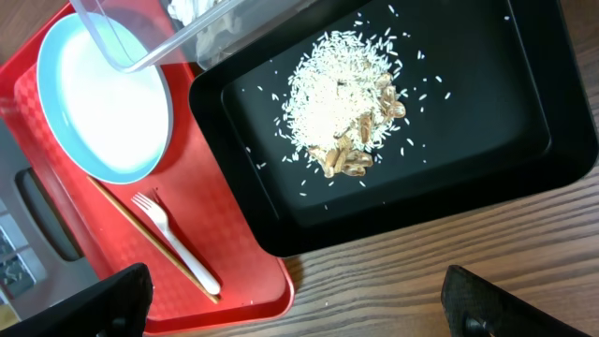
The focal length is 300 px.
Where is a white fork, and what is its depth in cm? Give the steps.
Pixel: (154, 212)
Edges: (137, 193), (219, 292)
Apparent size = √((219 - 137)² + (292 - 193)²) = 129 px
Actual size ≈ 16.1 cm
Depth = focal length × actual size / apparent size = 300 × 16.1 / 129 = 37.4 cm
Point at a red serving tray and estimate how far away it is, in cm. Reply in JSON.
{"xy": [185, 182], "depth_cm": 35.3}
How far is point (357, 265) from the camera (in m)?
0.32
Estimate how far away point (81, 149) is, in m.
0.38
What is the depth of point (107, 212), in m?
0.41
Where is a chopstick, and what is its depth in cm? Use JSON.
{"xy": [146, 233], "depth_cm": 38.9}
